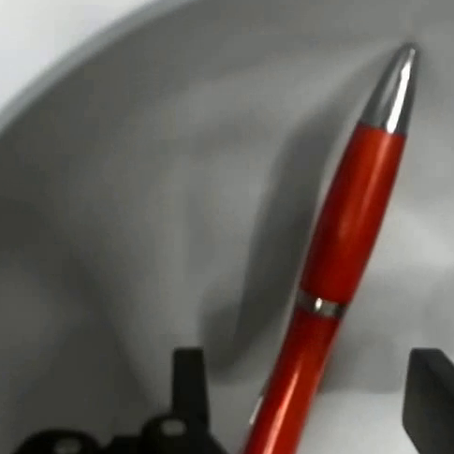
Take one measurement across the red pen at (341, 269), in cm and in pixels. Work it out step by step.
Actual span ≈ 1.2 cm
Opposite edges: (307, 257), (361, 276)
Span in pixels = √((361 − 307)² + (276 − 257)²) = 57 px
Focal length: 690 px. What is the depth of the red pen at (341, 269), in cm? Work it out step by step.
Distance from the camera = focal length × actual span ÷ span in pixels = 690 × 1.2 ÷ 57 = 14.5 cm
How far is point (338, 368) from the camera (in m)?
0.18
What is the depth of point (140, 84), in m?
0.11
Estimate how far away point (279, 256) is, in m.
0.17
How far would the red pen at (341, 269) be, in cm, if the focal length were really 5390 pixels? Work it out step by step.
Distance from the camera = focal length × actual span ÷ span in pixels = 5390 × 1.2 ÷ 57 = 113.5 cm
